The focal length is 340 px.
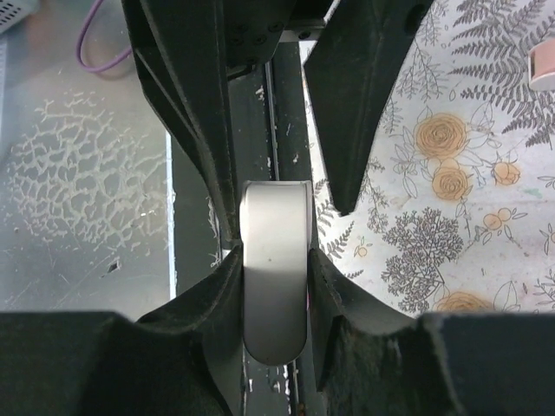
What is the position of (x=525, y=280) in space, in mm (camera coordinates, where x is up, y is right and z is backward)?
(-50, 179, -245)

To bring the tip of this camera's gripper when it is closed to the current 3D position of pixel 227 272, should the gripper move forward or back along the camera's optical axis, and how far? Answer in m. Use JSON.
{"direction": "back", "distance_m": 0.042}

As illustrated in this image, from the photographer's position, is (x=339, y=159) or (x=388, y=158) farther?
(x=388, y=158)

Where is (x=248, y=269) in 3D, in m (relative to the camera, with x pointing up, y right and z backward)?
(-0.019, -0.011, -0.116)

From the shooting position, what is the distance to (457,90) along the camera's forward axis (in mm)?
281

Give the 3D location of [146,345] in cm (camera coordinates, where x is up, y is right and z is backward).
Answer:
(-1.6, -1.6, -4.1)

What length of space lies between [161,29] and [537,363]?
0.099 meters

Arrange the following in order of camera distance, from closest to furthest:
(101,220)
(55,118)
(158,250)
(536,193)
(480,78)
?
1. (536,193)
2. (480,78)
3. (158,250)
4. (101,220)
5. (55,118)

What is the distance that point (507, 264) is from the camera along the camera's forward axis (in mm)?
251

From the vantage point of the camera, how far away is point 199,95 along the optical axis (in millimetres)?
100

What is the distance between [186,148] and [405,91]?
229mm

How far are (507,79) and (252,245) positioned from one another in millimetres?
269

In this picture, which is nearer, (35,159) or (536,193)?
(536,193)

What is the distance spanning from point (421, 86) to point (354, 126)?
206 mm

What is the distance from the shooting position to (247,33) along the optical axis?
135mm

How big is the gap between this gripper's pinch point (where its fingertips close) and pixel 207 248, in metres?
0.217

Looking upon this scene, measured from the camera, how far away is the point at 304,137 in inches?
13.04

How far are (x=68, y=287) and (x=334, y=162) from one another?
0.423 meters

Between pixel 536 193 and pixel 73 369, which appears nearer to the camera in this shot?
pixel 73 369

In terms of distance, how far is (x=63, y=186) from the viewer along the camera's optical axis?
46.0 cm

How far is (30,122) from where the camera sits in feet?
1.681

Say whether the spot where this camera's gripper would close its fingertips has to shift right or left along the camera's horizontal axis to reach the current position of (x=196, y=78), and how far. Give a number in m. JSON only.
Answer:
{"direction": "left", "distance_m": 0.023}

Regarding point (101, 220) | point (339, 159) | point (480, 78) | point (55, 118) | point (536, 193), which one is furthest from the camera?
point (55, 118)

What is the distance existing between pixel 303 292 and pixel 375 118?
69 millimetres

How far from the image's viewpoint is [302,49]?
1.131 feet

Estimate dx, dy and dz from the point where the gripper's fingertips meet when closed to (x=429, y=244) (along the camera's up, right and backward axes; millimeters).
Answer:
(-8, 121, -125)

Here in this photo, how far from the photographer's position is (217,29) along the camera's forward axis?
9.1cm
